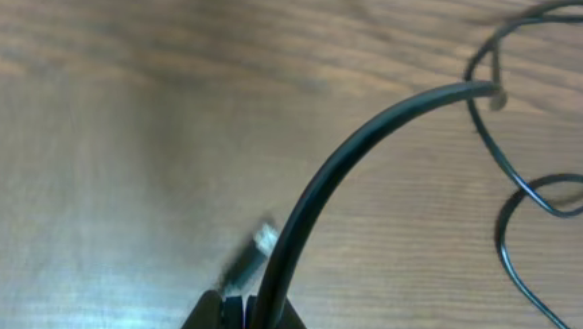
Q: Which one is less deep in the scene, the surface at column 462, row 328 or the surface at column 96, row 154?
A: surface at column 96, row 154
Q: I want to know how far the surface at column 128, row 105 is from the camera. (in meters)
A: 0.247
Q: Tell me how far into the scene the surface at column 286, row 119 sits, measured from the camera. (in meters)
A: 0.274
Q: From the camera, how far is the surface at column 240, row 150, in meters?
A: 0.264
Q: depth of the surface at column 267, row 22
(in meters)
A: 0.276
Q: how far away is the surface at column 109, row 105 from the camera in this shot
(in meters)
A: 0.244
